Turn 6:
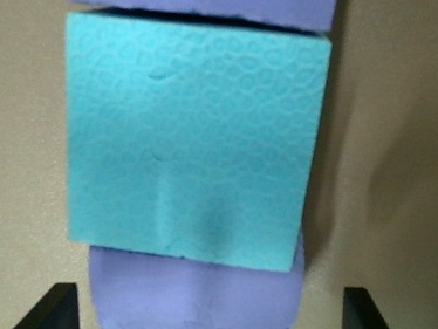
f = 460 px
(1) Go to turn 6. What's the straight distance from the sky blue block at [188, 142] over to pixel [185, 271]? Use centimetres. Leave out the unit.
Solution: 3.7
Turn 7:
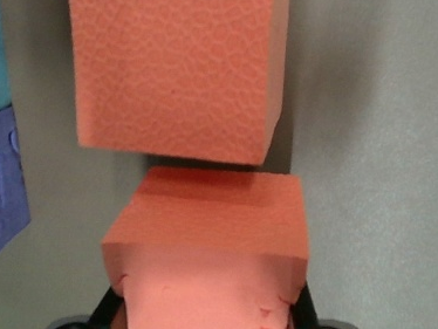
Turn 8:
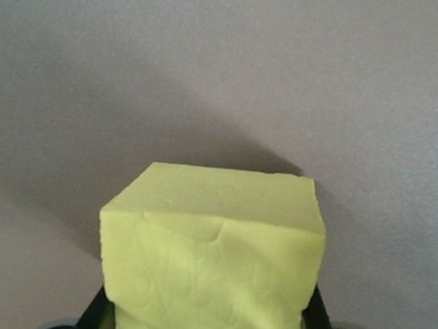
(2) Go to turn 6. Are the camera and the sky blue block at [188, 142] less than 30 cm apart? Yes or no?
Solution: Yes.
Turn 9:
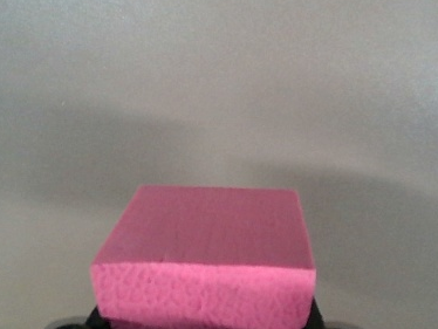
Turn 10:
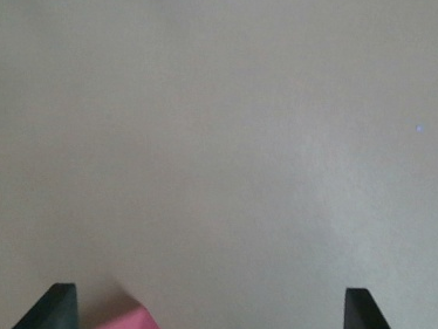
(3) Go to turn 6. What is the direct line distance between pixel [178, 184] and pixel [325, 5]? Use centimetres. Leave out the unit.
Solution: 5.6
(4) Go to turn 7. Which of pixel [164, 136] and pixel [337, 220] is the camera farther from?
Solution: pixel [337, 220]
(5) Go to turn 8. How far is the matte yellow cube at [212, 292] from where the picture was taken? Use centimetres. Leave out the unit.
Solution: 13.1
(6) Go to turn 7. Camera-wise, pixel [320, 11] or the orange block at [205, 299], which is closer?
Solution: orange block at [205, 299]
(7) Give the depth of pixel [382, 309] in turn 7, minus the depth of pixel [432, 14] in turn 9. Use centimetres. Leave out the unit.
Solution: -4.0
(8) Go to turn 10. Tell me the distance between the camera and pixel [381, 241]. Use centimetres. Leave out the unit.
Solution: 42.5
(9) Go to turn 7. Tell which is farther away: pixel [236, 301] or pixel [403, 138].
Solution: pixel [403, 138]
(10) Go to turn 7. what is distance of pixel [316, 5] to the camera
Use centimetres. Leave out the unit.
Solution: 17.1
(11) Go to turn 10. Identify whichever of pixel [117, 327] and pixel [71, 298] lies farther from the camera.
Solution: pixel [117, 327]
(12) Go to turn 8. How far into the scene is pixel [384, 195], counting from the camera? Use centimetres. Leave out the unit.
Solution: 18.5
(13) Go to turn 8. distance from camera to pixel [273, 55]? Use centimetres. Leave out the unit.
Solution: 17.7
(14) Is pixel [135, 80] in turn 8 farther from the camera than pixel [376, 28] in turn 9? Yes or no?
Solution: No.
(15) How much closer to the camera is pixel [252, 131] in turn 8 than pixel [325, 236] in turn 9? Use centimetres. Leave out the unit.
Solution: 11.0
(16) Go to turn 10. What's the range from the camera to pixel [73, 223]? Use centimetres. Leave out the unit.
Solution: 41.7
